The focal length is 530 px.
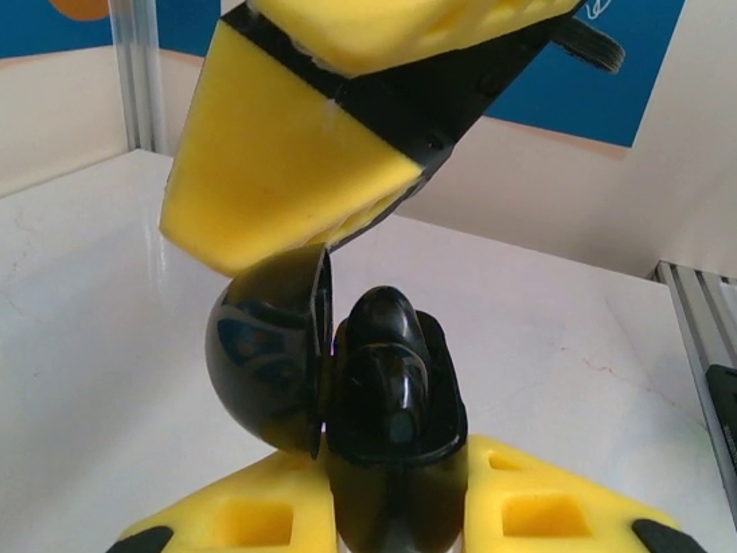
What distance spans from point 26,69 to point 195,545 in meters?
0.707

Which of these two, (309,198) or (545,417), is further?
(545,417)

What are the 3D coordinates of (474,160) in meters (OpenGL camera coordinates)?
(0.132, 0.145, -0.655)

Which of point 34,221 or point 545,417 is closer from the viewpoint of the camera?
point 545,417

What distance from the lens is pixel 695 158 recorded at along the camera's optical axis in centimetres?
56.8

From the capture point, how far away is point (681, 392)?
0.422 metres

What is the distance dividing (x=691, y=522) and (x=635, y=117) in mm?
428

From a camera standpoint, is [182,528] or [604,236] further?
[604,236]

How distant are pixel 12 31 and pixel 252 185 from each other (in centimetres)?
65.5

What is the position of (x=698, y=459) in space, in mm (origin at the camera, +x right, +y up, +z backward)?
(233, -129, -361)

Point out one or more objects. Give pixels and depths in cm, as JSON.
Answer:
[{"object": "case", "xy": [396, 468], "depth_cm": 6.6}]

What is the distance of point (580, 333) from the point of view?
48.0cm

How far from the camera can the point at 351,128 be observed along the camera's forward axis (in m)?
0.116

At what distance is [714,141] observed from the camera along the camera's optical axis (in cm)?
55.5

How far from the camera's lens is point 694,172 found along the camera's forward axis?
1.889 feet

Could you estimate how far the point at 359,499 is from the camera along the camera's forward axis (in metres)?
0.069

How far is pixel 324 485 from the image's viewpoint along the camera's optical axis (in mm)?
71
